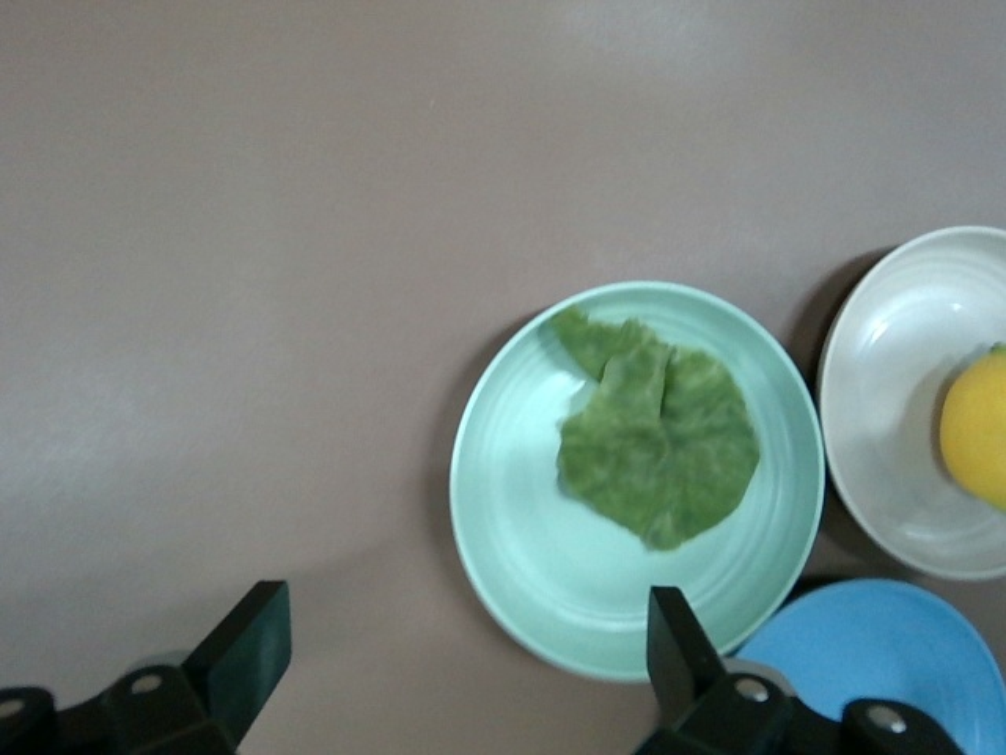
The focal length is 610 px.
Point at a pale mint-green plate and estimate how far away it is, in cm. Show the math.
Location: (563, 578)
Edge pixels: (456, 538), (816, 418)
Size in the image = √((816 - 456)² + (538 - 418)²) = 379 px
Physical size ≈ 19.4 cm
Distance = focal length · physical size / size in the image = 610 · 19.4 / 379 = 31.2 cm
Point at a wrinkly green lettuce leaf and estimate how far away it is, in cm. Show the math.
Location: (657, 452)
Edge pixels: (651, 329), (663, 549)
Size in the image = √((663 - 651)² + (549 - 329)²) = 220 px
Physical size ≈ 11.4 cm
Distance = focal length · physical size / size in the image = 610 · 11.4 / 220 = 31.6 cm
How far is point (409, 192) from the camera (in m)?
0.308
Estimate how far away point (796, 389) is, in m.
0.313
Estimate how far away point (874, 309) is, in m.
0.351
